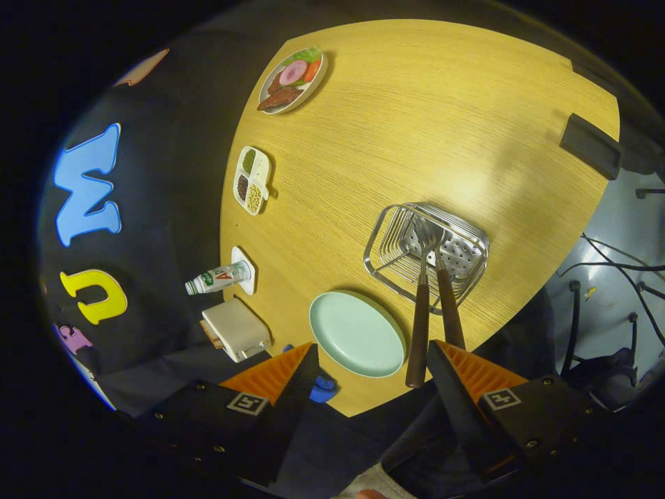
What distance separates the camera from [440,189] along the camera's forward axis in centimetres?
23.6

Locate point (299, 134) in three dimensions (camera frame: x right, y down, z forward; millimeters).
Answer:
(-75, -254, 389)

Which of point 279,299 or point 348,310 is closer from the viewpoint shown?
point 348,310

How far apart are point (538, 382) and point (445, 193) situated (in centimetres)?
23.9

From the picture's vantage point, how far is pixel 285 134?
0.42 metres

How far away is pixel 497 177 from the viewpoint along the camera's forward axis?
0.19 meters

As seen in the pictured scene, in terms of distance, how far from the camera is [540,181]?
0.15 metres

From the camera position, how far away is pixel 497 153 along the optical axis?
0.18m

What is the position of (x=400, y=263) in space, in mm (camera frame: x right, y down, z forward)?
(91, 22, 294)

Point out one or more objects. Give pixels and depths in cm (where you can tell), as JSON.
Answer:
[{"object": "dark block", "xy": [591, 145]}, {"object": "wooden table", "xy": [423, 118], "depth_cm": 22.6}, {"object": "wire cutlery holder", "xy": [427, 253]}, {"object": "spoon", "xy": [448, 305], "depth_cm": 15.3}, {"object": "pale green plate", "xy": [357, 334], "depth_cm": 37.3}, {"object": "beige box", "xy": [236, 330], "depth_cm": 58.9}]

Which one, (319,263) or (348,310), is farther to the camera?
(319,263)

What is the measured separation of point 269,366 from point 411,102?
35.1 centimetres

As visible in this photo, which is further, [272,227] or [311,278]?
[272,227]

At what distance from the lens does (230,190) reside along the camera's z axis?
660mm

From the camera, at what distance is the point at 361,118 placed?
28.9cm

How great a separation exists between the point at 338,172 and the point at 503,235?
25.8cm

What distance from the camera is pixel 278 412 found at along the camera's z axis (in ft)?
0.23

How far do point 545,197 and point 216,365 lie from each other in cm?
134.1
